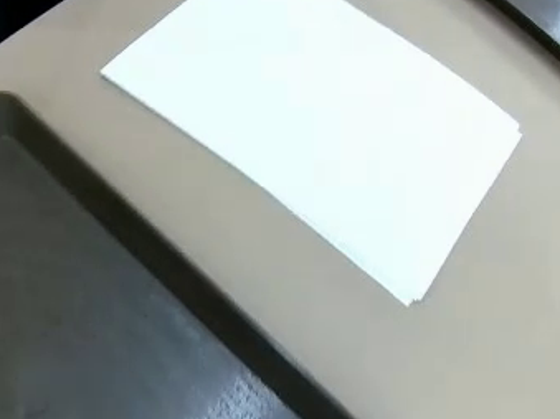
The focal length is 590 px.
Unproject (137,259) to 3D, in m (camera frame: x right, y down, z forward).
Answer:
(-0.095, 0.033, 0.388)

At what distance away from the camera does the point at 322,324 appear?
402mm

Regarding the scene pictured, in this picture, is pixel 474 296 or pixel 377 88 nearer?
pixel 474 296

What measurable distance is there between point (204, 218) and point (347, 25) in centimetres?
23.8

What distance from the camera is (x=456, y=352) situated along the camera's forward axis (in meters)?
0.41

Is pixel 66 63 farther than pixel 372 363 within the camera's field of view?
Yes

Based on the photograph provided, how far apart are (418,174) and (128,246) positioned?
0.771 ft

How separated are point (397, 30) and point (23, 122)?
341 millimetres

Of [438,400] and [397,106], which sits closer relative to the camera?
[438,400]

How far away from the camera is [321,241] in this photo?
1.405ft

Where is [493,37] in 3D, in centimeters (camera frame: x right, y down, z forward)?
(21.8, -17.8, 56.7)

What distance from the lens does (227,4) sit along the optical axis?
1.679 ft

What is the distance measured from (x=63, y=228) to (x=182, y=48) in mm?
186

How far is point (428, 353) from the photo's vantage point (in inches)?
16.11

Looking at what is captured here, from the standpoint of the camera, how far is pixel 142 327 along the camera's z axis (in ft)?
1.22

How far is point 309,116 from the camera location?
1.553 ft

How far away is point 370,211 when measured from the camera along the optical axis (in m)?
0.45
